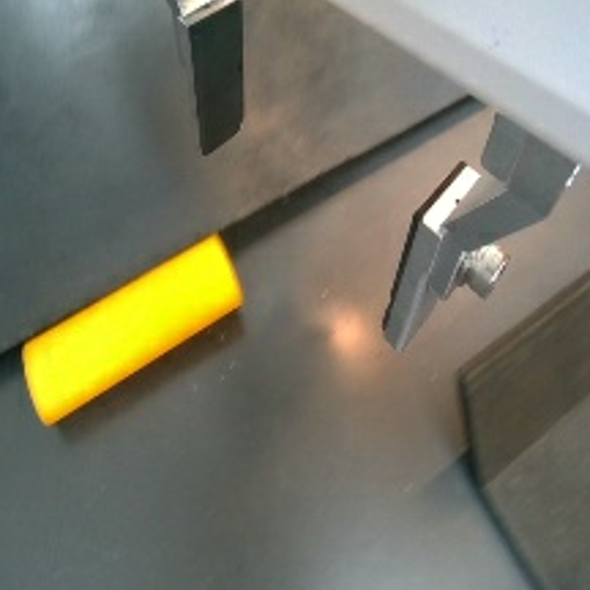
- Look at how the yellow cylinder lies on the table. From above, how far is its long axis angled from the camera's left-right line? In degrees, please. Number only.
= 31
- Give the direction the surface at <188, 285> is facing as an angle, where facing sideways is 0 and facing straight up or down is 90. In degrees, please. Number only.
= 75
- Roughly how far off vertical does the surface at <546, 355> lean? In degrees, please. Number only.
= 40
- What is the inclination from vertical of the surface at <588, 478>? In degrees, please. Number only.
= 90
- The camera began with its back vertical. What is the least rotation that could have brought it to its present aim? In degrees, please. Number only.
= 55
